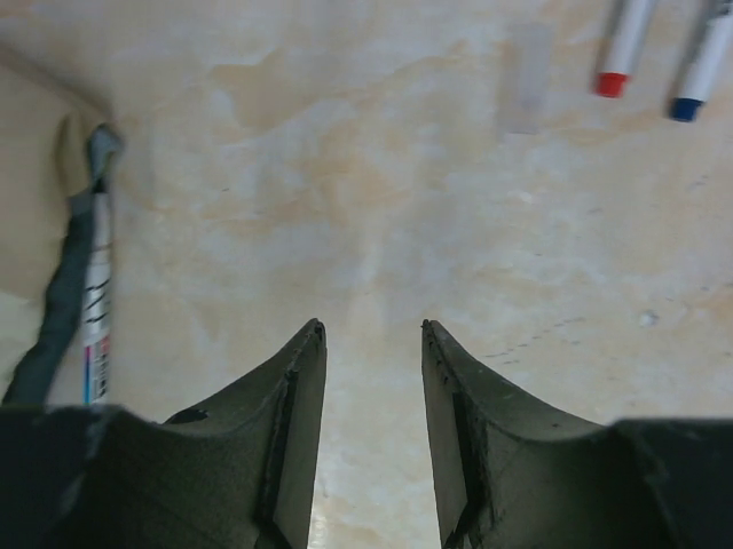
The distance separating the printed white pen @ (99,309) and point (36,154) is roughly 0.075 metres.
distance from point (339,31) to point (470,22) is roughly 0.051 metres
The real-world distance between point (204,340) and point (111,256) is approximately 0.054 metres.
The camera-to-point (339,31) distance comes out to 0.171 metres.
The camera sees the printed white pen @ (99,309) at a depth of 0.194 metres.
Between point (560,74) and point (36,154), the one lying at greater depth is point (560,74).
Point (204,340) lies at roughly 0.204 metres from the camera.
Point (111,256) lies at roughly 0.192 metres from the camera.
